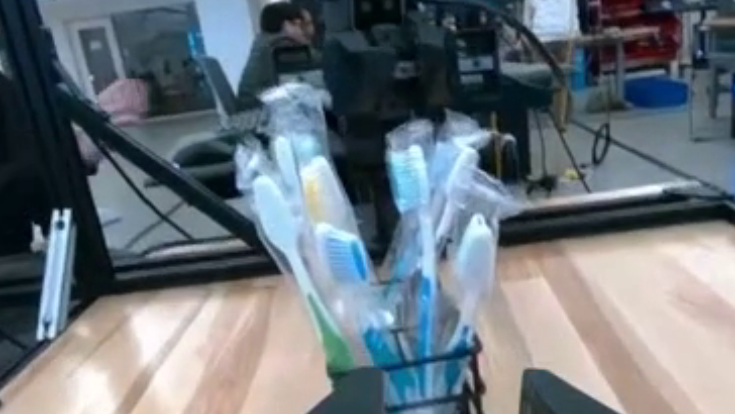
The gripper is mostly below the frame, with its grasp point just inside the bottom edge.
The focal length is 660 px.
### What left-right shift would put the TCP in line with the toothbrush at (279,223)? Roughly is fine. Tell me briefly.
56 millimeters left, roughly.

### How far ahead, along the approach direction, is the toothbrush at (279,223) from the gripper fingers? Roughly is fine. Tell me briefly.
Approximately 168 millimeters.

